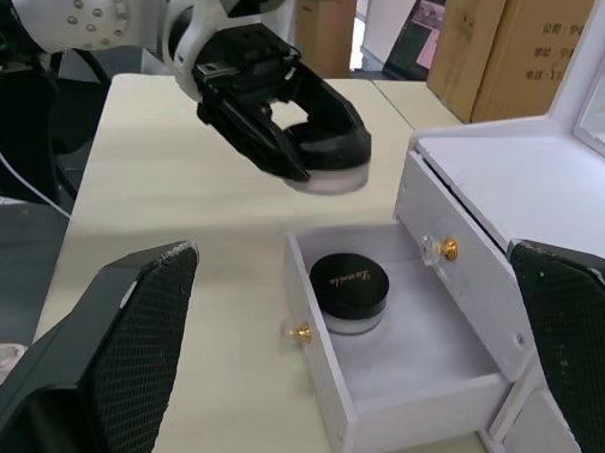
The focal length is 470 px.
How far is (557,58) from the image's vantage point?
23.56 inches

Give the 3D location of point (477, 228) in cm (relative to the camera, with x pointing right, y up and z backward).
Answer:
(9.5, -0.1, -25.4)

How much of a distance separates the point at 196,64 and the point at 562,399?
25.9cm

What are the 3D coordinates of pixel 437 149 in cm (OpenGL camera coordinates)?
(8.8, 5.0, -30.3)

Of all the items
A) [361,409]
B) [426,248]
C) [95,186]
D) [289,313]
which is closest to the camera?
[361,409]

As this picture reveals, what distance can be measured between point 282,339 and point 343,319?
5.2 cm

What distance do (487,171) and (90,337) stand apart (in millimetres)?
270

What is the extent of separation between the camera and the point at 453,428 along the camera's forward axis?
0.26 meters

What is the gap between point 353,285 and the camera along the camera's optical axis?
30.1cm

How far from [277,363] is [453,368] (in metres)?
0.11

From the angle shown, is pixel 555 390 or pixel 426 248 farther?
pixel 426 248

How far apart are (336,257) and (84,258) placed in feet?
0.65

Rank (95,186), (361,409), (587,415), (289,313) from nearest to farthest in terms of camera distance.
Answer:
1. (587,415)
2. (361,409)
3. (289,313)
4. (95,186)

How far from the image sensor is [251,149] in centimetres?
26.4

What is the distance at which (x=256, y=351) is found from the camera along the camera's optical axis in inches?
12.28

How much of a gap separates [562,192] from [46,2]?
0.33 metres

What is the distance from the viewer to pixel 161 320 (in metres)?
0.08

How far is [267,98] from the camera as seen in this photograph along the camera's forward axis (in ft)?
0.98

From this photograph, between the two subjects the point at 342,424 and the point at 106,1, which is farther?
the point at 106,1

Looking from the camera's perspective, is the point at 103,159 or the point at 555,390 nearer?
the point at 555,390

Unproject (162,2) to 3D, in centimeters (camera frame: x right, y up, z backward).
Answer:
(-8.7, 14.0, -29.0)

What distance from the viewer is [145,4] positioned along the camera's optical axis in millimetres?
291

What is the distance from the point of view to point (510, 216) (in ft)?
0.82
